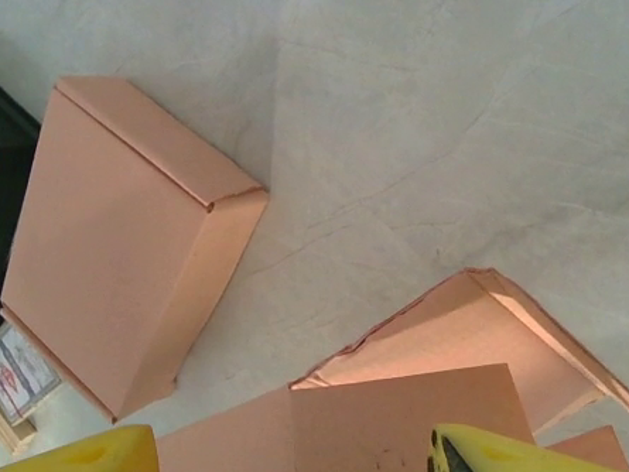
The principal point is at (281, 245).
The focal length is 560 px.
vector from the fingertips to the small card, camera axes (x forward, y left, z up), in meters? [0.289, 0.184, -0.053]
